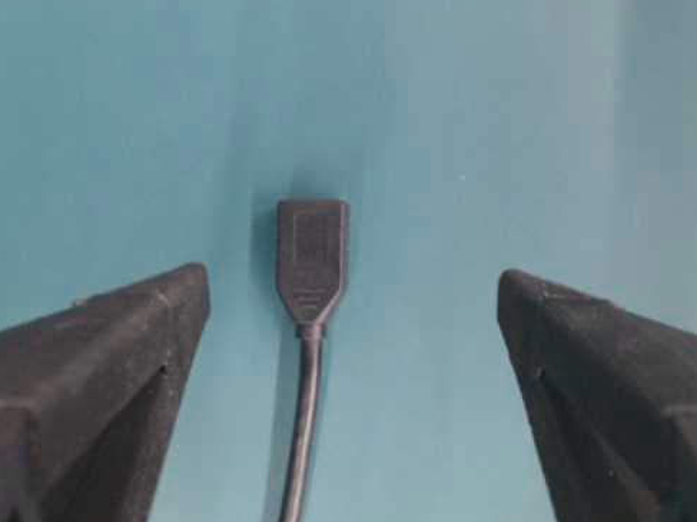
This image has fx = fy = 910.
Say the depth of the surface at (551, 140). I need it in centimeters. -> About 25.0 centimeters from the camera.
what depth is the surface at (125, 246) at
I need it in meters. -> 0.244 meters or so.
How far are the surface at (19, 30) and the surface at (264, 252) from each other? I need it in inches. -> About 3.5 inches, straight-line.
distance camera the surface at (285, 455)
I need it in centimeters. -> The surface at (285, 455) sits about 24.8 centimeters away.
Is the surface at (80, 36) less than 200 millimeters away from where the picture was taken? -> no
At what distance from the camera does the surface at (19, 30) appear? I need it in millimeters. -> I'd estimate 242 millimeters.
